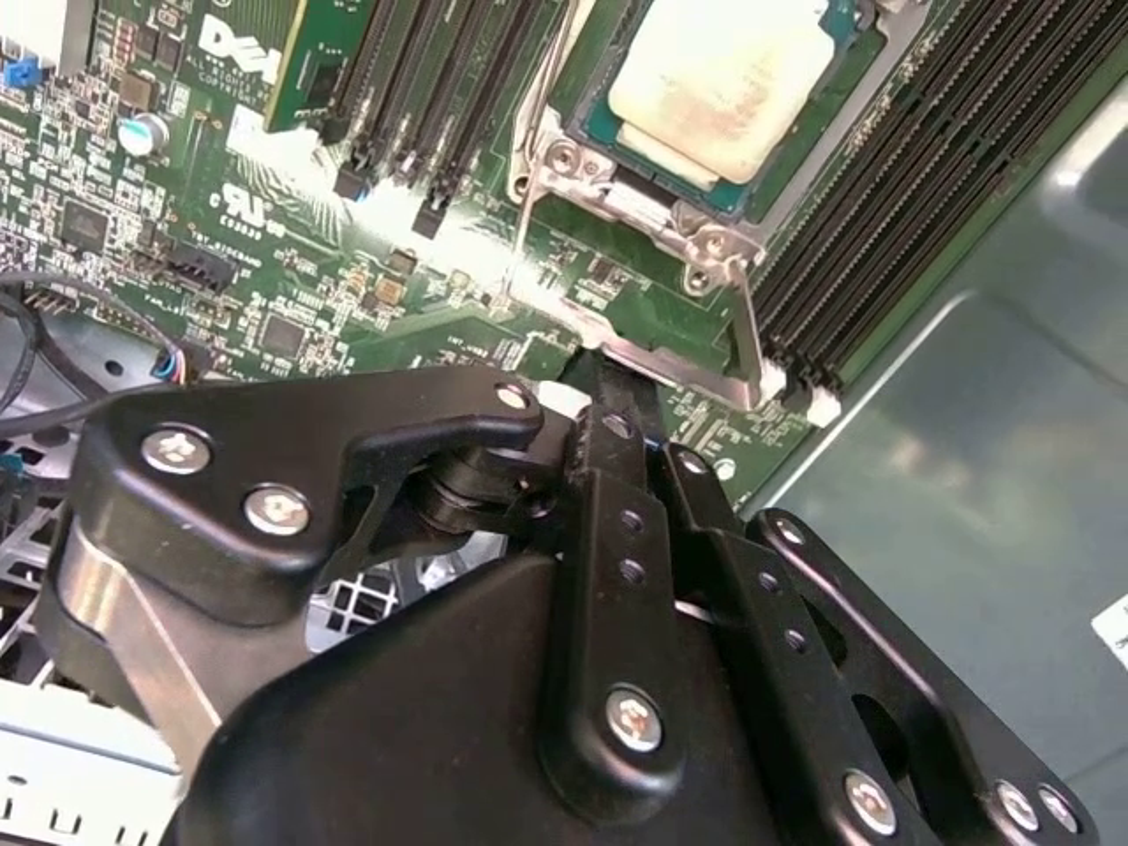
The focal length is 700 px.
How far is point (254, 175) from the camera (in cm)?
18.3
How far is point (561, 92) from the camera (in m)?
0.171
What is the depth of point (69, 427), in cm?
24.5
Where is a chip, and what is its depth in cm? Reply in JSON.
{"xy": [83, 230], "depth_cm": 19.1}
